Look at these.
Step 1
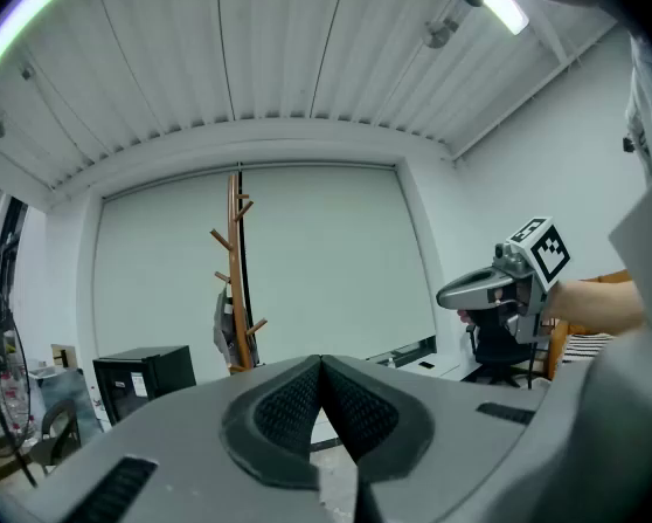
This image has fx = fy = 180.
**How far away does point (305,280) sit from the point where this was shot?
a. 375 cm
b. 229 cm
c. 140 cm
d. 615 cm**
c. 140 cm

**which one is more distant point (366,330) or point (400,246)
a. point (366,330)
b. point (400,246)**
b. point (400,246)

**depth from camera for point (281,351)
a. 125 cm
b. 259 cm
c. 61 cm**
a. 125 cm

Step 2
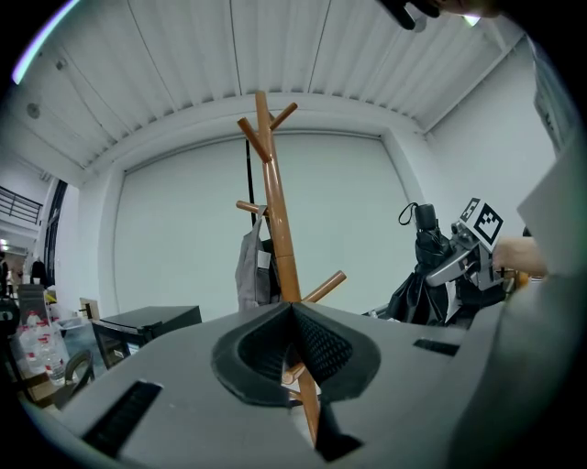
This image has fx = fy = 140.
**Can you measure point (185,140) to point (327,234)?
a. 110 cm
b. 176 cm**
b. 176 cm

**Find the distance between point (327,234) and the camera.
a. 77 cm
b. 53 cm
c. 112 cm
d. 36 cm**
c. 112 cm

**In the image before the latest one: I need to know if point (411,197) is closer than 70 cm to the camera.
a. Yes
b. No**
b. No

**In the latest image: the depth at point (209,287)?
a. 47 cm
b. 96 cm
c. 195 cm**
b. 96 cm

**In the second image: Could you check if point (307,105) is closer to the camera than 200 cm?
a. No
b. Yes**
b. Yes

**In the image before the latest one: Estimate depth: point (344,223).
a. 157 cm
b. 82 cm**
a. 157 cm

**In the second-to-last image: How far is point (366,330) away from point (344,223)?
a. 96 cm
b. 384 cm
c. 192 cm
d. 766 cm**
a. 96 cm

